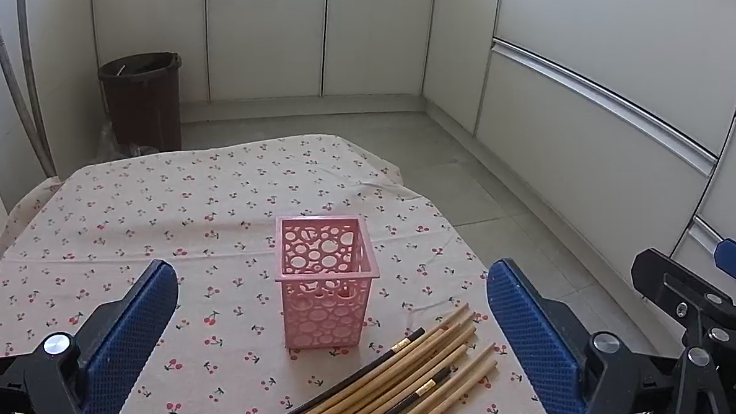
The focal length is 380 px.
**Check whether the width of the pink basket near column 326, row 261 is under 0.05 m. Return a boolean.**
false

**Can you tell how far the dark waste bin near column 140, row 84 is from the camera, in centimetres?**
91.8

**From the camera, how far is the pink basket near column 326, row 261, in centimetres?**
35.7

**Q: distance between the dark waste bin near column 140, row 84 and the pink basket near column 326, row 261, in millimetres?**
816

